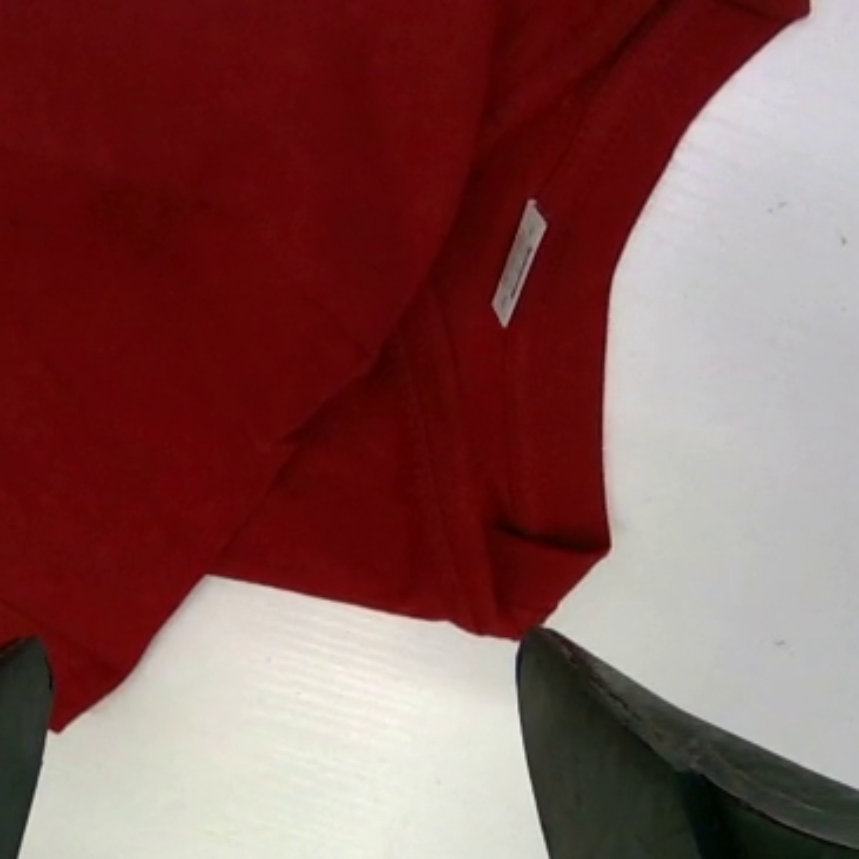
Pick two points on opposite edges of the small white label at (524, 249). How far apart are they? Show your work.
Physical span ≈ 2.8 cm
Endpoints: (498, 319), (540, 207)
Apparent span = √((540 − 498)² + (319 − 207)²) = 120 px
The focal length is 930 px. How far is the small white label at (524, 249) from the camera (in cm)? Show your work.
Distance from the camera = focal length × physical span ÷ apparent span = 930 × 2.8 ÷ 120 = 21.7 cm
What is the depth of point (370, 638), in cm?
28.5
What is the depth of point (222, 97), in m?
0.202
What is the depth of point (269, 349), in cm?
23.2
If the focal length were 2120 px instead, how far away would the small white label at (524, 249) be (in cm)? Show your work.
Distance from the camera = focal length × physical span ÷ apparent span = 2120 × 2.8 ÷ 120 = 49.5 cm
